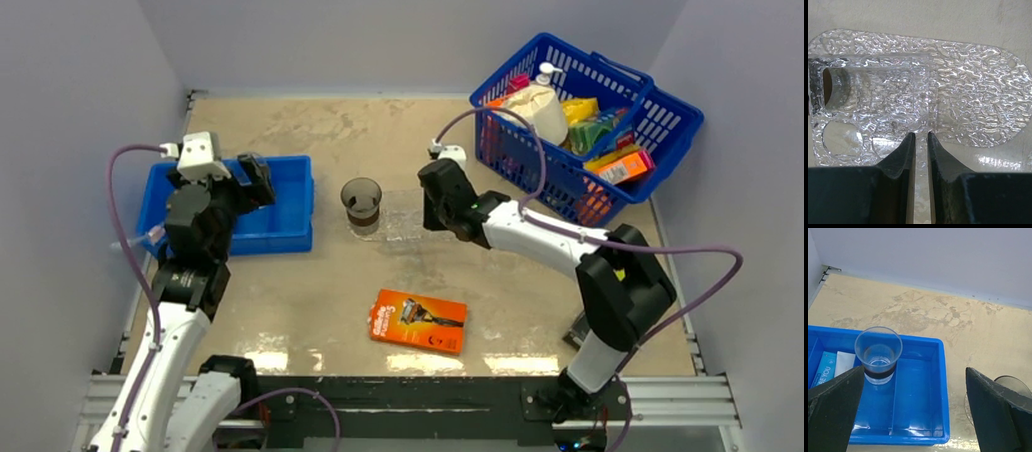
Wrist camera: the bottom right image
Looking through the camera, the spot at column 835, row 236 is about 0.528m away.
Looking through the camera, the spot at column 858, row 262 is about 0.584m away.
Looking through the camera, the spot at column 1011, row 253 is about 0.524m away.
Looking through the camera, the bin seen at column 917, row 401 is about 0.394m away.
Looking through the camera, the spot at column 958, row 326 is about 0.536m away.
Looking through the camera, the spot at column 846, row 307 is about 0.511m away.
